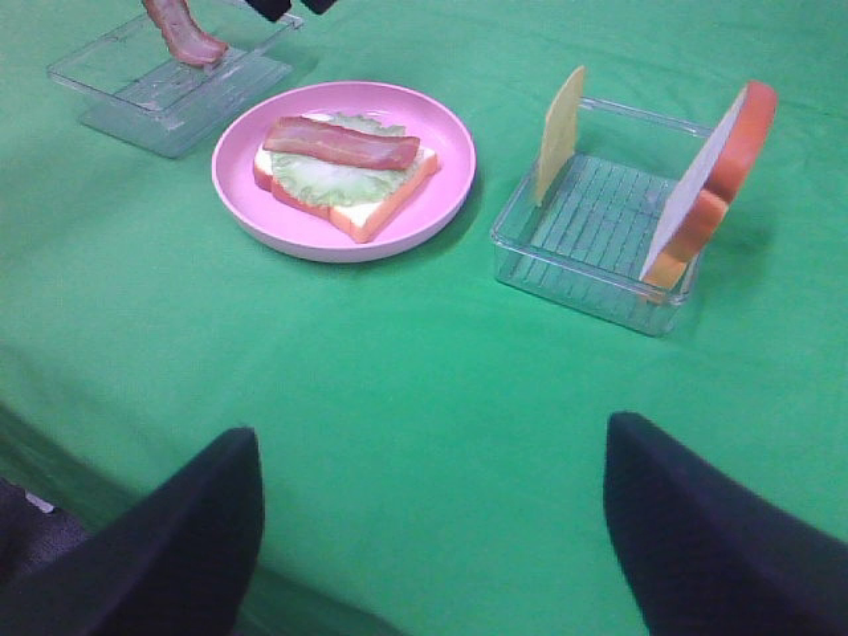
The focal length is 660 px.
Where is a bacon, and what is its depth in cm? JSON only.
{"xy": [301, 135], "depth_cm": 52.8}
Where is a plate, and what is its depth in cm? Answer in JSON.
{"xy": [289, 231], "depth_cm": 49.7}
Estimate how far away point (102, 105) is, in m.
0.607
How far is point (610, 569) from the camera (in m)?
0.343
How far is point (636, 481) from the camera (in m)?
0.105
